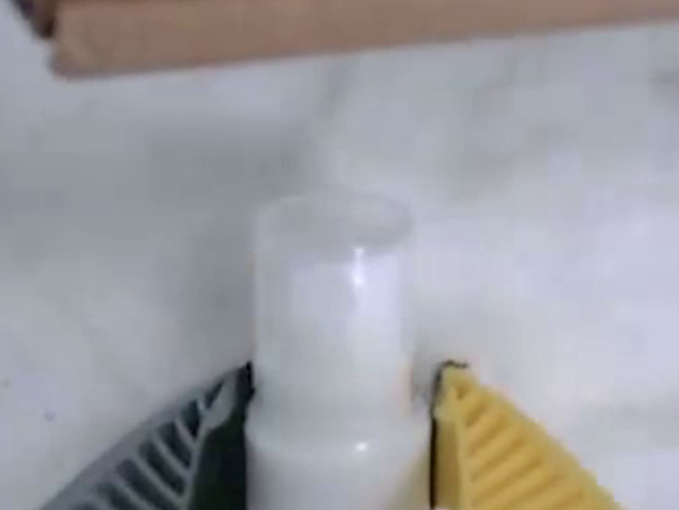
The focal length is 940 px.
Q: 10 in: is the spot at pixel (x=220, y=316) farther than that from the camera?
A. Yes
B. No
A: B
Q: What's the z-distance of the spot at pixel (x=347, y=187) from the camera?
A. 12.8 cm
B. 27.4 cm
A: A
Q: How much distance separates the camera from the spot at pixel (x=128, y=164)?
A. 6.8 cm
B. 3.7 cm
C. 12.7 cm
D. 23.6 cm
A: C
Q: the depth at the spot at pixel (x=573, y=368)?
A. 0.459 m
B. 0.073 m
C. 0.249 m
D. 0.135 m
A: D
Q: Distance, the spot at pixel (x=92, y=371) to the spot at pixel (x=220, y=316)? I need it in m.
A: 0.019 m
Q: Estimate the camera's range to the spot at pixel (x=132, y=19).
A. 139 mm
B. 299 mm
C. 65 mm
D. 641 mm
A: C
